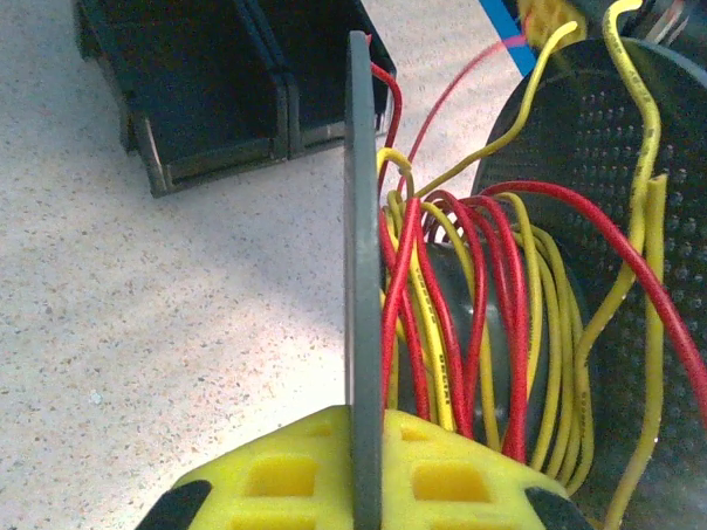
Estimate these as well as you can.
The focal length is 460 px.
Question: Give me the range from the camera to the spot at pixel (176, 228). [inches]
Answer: I'd say 15.0 inches.

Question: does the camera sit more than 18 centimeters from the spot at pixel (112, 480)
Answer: yes

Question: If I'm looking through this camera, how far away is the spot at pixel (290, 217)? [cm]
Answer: It's roughly 43.1 centimeters from the lens.

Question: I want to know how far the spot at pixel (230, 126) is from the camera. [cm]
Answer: Somewhere near 42.1 centimeters.

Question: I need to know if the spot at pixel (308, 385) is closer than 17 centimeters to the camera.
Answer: no

